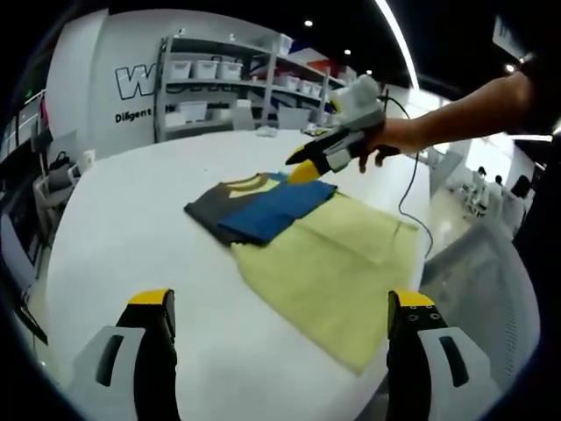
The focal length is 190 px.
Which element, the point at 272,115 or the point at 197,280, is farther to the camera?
the point at 272,115

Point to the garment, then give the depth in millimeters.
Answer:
[259, 203], 372 millimeters

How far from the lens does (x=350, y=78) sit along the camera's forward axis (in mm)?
4043

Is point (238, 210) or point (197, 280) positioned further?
point (238, 210)

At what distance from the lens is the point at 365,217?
0.394 meters

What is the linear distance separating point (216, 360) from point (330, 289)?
0.164 meters

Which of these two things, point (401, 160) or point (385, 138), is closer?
point (385, 138)

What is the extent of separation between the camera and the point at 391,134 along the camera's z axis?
0.768 feet

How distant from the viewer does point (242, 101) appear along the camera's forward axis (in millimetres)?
2194

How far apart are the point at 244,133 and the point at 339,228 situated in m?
0.993

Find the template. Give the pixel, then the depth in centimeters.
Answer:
(333, 263), 26.5 centimeters

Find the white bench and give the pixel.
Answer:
[114,237]

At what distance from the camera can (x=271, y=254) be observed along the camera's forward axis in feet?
0.868

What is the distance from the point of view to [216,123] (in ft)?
6.708

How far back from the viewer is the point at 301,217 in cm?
35.7

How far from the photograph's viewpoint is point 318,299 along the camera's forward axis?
20.8 cm

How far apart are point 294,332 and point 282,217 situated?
211mm

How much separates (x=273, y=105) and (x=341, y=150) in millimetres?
3592

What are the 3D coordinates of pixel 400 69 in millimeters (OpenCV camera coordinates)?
(3327, -4025, 3389)

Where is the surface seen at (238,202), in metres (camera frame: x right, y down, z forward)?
(-0.092, -0.016, 0.372)
